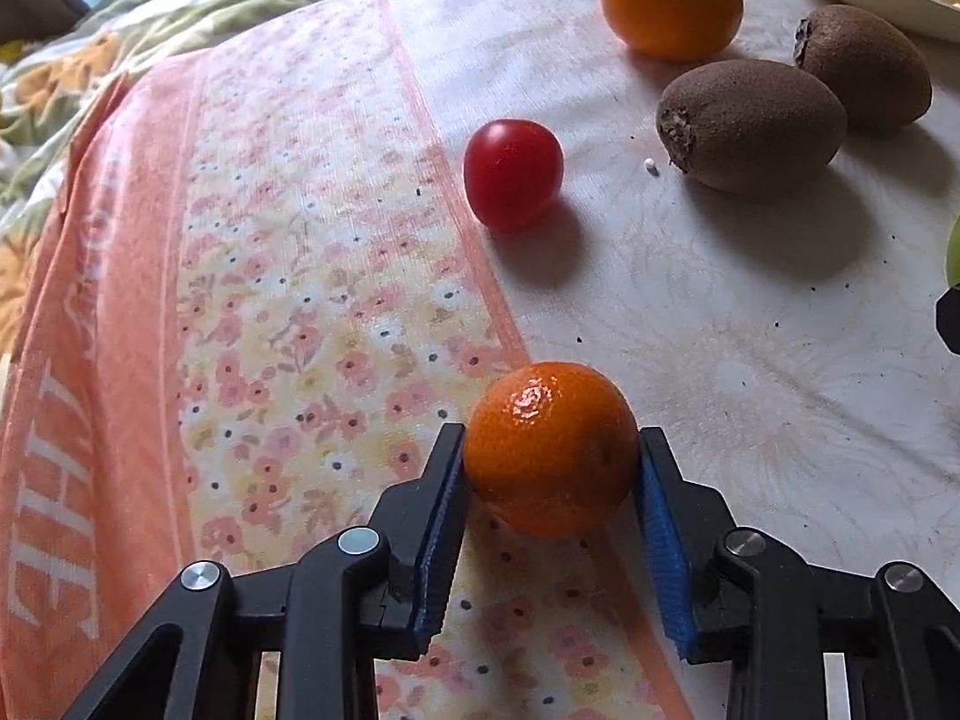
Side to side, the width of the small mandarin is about 0.034 m.
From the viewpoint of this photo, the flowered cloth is 0.150 m away.
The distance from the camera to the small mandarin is 0.095 m.
